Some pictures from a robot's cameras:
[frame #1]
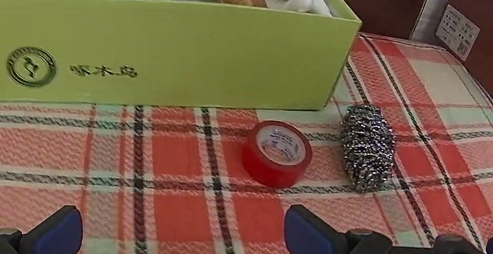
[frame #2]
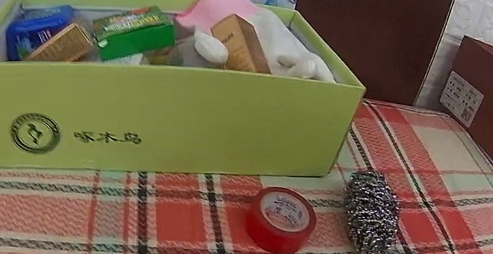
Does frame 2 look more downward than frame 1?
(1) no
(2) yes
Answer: 1
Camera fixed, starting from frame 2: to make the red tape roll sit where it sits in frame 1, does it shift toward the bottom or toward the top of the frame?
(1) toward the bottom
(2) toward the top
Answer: 2
